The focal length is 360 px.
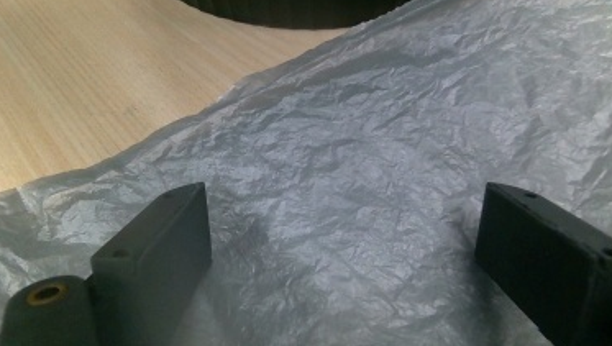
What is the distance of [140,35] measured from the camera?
0.161 meters

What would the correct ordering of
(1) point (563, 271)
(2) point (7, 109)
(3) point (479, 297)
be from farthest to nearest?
1. (2) point (7, 109)
2. (3) point (479, 297)
3. (1) point (563, 271)

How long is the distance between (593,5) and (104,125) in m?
0.221

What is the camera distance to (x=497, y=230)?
0.078 metres

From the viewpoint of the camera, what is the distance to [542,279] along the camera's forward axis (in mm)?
66

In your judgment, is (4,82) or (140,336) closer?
(140,336)

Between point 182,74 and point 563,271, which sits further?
point 182,74

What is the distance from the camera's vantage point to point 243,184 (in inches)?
4.74

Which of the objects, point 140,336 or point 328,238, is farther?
point 328,238

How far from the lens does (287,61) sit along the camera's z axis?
149 millimetres

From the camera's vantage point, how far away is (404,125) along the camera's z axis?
0.438 feet

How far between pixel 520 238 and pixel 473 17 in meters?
0.128

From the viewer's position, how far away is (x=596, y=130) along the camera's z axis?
12.9 centimetres

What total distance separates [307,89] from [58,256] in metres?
0.100

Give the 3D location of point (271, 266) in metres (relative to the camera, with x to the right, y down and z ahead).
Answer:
(-0.010, 0.028, 0.106)

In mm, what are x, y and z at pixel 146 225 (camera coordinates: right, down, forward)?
(-35, 12, 78)

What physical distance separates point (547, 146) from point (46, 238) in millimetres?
172

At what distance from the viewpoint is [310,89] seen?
141 millimetres

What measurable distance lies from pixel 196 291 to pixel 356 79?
0.100m

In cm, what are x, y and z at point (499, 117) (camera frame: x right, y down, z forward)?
(7.4, -2.1, 13.4)

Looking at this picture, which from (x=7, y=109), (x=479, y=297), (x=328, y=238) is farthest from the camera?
(x=7, y=109)

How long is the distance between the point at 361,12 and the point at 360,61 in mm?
34

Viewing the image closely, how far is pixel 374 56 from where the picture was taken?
148 millimetres
